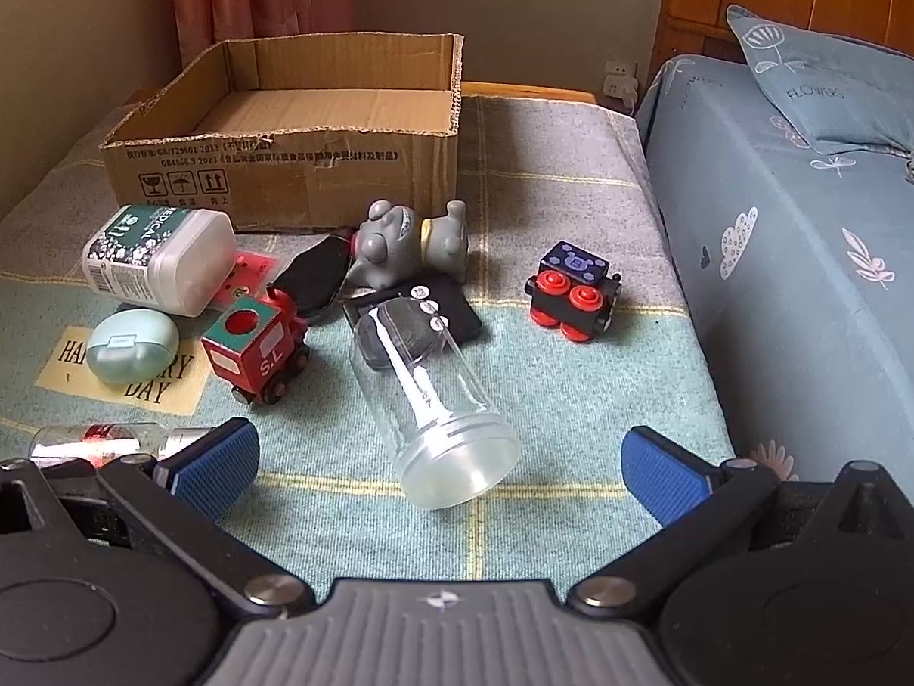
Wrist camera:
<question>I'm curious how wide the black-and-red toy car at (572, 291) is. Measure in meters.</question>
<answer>About 0.049 meters, judging by the image.</answer>
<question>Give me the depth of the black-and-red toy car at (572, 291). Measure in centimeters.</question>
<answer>Close to 31.3 centimeters.</answer>
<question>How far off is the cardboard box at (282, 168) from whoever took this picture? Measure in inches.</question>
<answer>The depth is 13.8 inches.</answer>
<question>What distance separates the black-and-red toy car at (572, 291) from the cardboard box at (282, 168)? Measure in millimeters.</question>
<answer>It comes to 198 millimeters.</answer>
